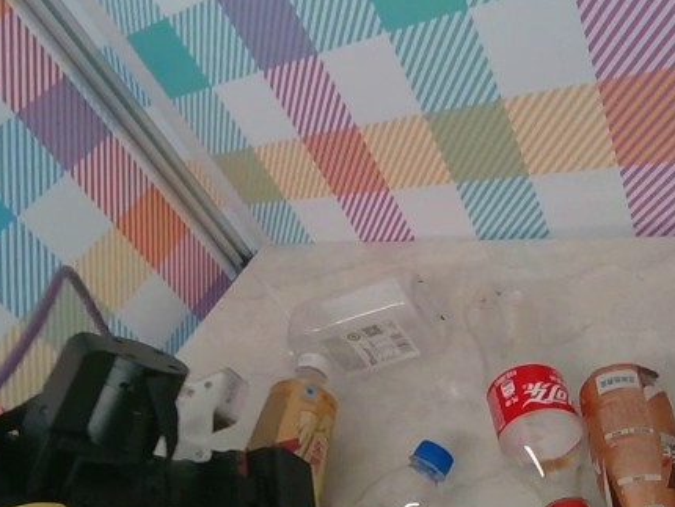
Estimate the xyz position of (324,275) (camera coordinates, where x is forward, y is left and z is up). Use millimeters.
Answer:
(809, 16, -30)

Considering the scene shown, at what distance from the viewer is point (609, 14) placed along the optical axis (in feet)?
1.55

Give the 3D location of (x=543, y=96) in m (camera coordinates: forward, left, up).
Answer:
(0.547, -0.183, 0.139)

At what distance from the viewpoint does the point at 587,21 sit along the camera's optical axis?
1.584 ft

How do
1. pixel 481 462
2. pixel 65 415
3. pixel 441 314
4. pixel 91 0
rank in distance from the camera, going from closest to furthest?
pixel 65 415
pixel 481 462
pixel 441 314
pixel 91 0

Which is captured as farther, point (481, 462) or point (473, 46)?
point (473, 46)

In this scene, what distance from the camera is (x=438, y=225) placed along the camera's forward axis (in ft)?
2.40

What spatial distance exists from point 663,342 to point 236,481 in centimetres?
35.1

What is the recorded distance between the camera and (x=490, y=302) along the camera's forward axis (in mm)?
566

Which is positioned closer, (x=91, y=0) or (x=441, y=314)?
(x=441, y=314)

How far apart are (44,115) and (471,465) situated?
65.5 cm

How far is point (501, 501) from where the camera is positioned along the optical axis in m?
0.45

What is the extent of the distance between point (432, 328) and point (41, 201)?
1.691ft

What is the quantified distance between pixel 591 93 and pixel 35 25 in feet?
2.14

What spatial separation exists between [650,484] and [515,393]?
0.11 meters

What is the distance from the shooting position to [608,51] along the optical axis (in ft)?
1.61

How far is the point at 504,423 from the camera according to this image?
1.429 ft

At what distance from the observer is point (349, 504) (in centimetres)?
51.5

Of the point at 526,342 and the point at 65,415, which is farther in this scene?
the point at 526,342

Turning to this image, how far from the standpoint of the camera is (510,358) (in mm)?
481

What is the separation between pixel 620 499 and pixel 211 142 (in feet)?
2.16

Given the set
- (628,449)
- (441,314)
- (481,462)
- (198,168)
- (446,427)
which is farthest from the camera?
(198,168)

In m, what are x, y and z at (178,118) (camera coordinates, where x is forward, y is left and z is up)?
(0.838, 0.208, 0.176)
